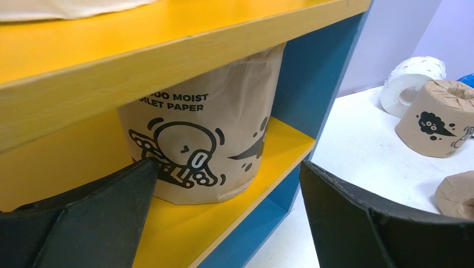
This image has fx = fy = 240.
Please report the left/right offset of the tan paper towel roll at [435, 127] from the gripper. 13.9 in to the right
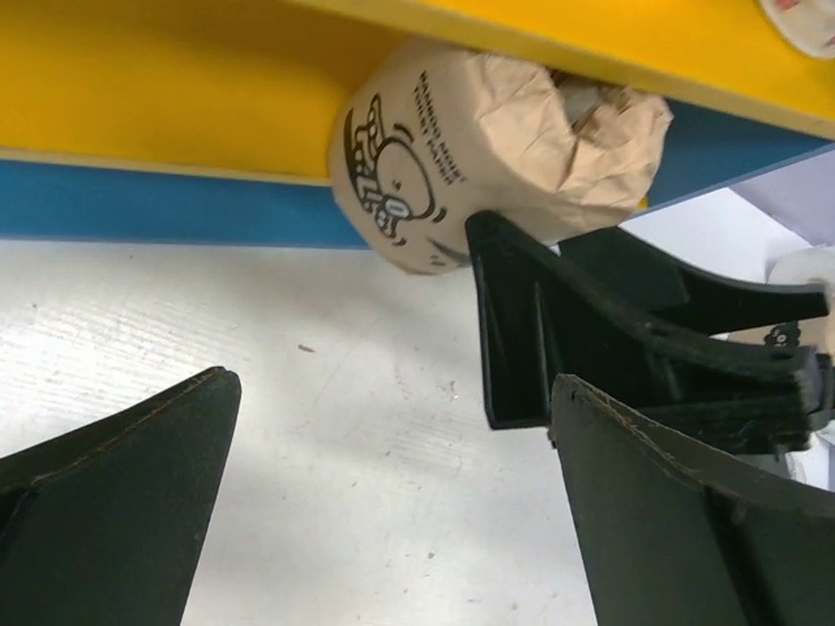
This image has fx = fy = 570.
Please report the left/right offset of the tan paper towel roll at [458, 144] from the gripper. 0.8 in to the right
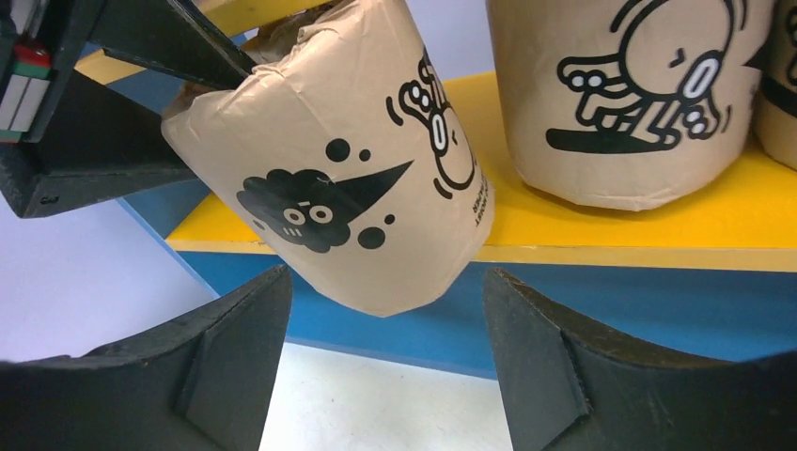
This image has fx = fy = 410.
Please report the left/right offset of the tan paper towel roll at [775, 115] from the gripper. 6.0 in to the right
